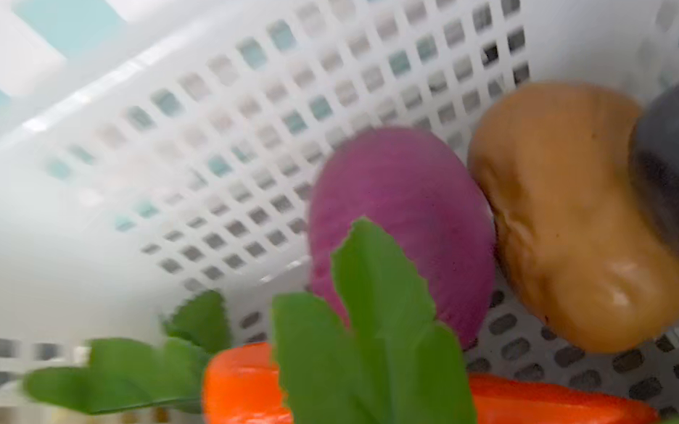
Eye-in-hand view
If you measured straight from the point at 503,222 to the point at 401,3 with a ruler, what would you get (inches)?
Roughly 3 inches.
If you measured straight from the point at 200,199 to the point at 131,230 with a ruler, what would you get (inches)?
Roughly 1 inch.
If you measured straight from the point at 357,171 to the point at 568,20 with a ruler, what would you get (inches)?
Roughly 4 inches.
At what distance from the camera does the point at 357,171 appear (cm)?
The depth is 15 centimetres.
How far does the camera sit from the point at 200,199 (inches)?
About 7 inches.
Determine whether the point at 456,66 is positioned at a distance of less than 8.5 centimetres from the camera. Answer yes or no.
No.
